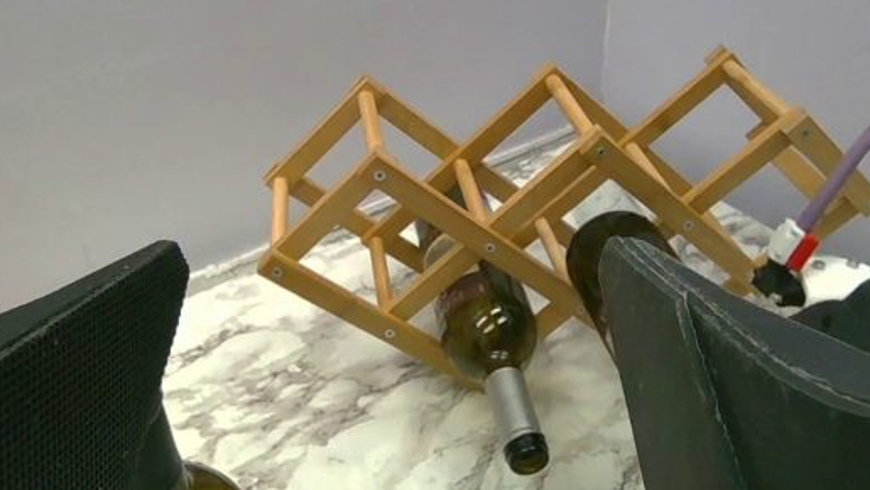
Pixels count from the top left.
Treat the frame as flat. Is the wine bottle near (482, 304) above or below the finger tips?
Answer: below
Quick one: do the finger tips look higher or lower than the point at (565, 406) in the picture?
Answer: higher
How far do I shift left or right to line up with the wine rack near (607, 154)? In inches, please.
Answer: 5.2 inches to the right
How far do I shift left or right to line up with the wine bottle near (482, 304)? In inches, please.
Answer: 2.0 inches to the right
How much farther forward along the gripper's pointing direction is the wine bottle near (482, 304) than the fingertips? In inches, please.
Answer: approx. 7.4 inches
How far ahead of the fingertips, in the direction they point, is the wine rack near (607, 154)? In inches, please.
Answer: approx. 9.5 inches
